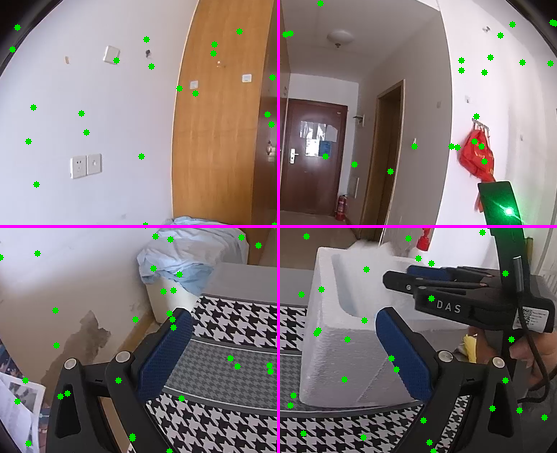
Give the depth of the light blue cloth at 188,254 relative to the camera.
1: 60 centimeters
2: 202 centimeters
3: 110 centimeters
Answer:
3
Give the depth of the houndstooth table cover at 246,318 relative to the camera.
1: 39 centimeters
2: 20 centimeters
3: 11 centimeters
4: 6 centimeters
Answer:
1
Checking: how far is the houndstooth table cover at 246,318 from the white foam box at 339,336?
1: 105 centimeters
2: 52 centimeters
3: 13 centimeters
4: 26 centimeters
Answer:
4
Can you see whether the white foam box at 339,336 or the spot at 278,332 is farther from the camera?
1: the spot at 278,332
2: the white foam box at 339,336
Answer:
1
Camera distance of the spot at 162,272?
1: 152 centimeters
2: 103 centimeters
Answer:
2
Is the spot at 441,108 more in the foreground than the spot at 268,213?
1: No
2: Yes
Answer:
2
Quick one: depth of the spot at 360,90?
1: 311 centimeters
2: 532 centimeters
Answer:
1
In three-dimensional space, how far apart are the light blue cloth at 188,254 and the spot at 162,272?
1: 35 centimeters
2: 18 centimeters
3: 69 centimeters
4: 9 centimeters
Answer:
2
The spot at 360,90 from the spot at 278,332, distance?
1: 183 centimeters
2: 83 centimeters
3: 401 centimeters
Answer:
3
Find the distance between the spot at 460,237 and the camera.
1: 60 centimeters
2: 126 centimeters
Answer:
2
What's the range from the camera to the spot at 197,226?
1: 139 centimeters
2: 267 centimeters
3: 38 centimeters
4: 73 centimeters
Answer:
1
